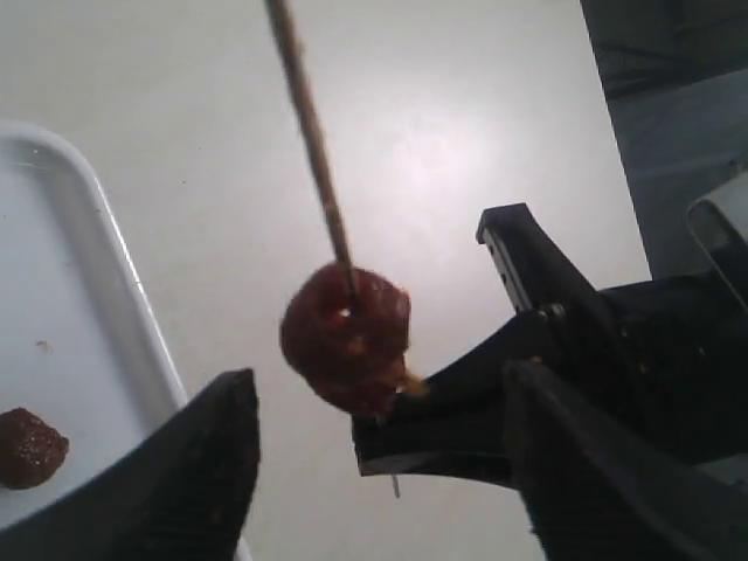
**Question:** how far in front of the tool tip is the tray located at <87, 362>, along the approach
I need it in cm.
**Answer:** Close to 11.4 cm.

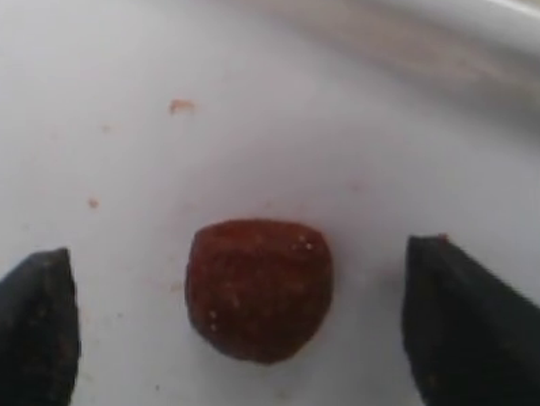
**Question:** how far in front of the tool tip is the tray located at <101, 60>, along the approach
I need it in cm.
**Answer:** Close to 4.2 cm.

